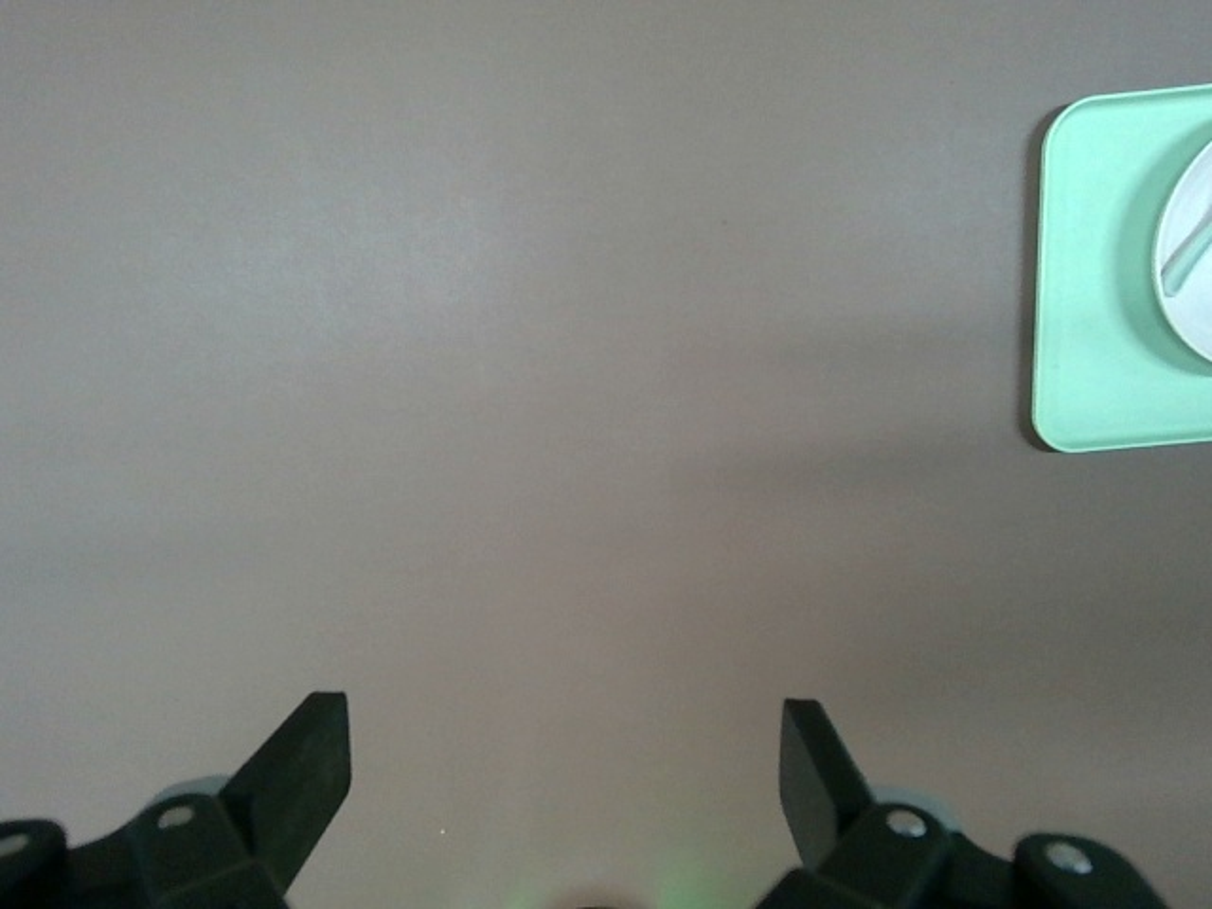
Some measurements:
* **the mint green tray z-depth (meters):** 0.576
